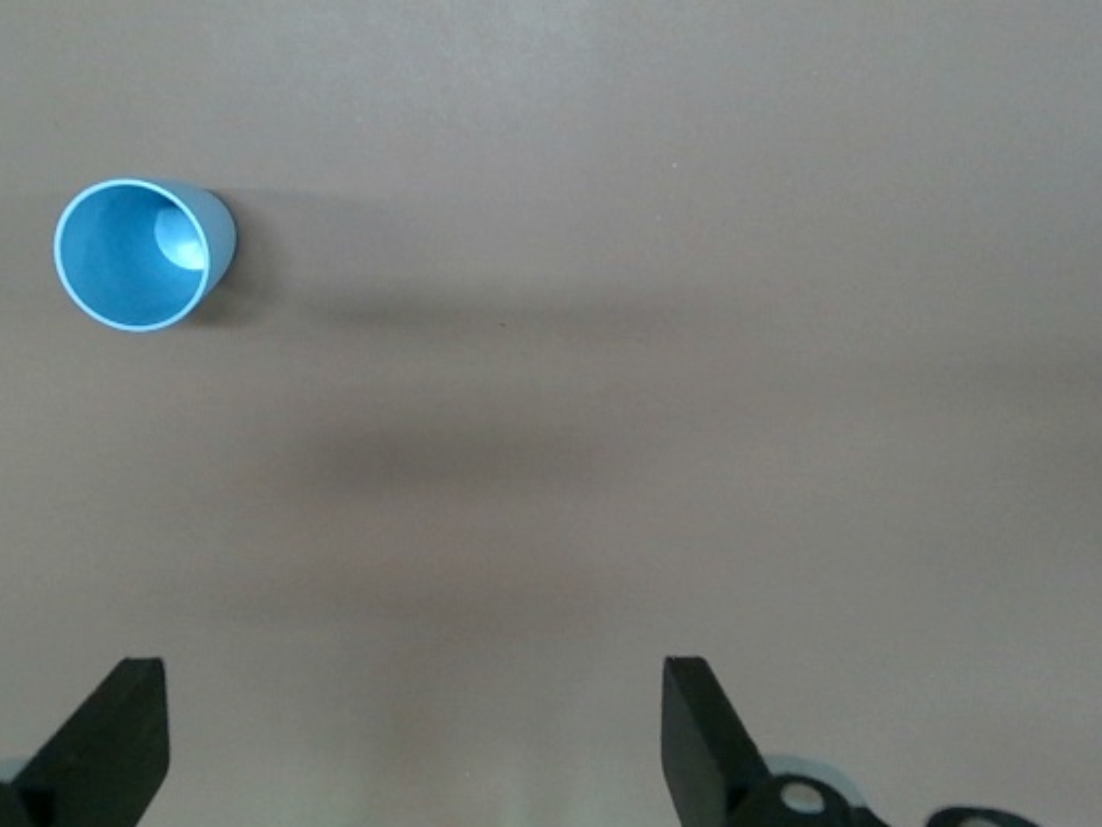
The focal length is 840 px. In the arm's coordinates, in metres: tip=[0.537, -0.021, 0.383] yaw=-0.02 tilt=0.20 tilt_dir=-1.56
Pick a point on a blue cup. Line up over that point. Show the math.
Blue cup: pixel (144, 248)
Spot straight below the gripper: (450, 278)
Gap right in the picture ≈ -0.187 m
Gap up in the picture ≈ 0.026 m
Picture right, in the arm's axes = (cos(yaw), sin(yaw)) = (cos(-0.02), sin(-0.02)) = (1.000, -0.020)
Picture up, in the arm's axes = (-sin(yaw), cos(yaw)) = (0.020, 1.000)
Move = gap right × picture right + gap up × picture up = -0.187 × (1.000, -0.020) + 0.026 × (0.020, 1.000) = (-0.186, 0.030) m
Target = tip + move = (0.537, -0.021) + (-0.186, 0.030) = (0.351, 0.009) m
Distance to move = √((-0.186)² + 0.030²) = 0.188 m
Lined up to begin with (within 0.02 m)? 0.188 ≥ 0.02, so no
